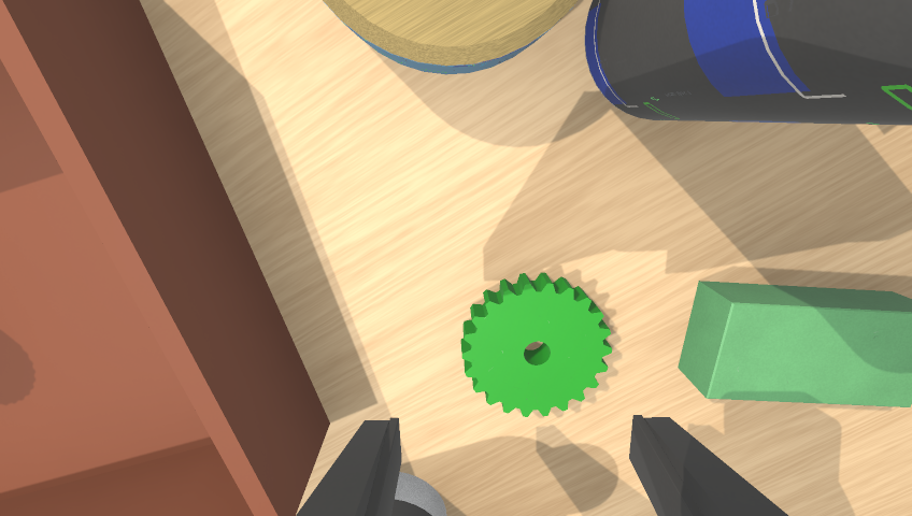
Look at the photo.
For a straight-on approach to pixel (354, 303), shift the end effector 54 millimetres to the left and 5 millimetres up.
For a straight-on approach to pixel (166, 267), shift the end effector 91 millimetres to the left and 34 millimetres up.
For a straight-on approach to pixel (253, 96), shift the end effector 83 millimetres to the left and 80 millimetres up.
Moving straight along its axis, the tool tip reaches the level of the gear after 63 millimetres.
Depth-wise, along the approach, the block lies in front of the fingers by 55 millimetres.
